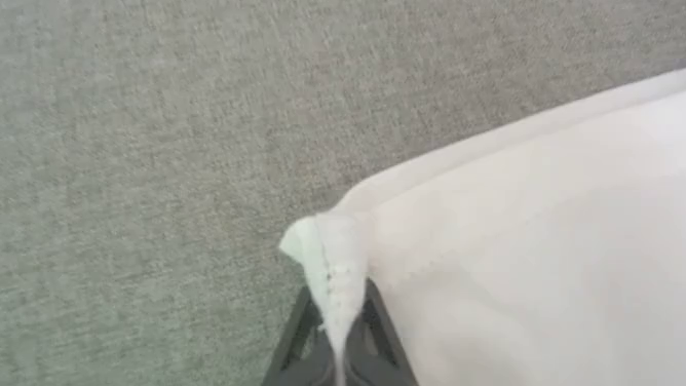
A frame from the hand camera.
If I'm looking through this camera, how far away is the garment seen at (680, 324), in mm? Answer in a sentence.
The distance between the lens and the garment seen at (680, 324) is 105 mm.
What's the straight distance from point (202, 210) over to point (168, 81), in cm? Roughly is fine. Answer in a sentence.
The Euclidean distance from point (202, 210) to point (168, 81) measures 4 cm.
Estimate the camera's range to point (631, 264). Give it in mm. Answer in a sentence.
The camera is separated from point (631, 264) by 111 mm.
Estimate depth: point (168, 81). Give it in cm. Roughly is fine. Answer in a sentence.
Looking through the camera, point (168, 81) is about 13 cm away.
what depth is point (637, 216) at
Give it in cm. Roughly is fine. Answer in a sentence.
In camera coordinates, point (637, 216) has a depth of 12 cm.
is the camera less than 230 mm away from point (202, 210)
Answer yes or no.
yes
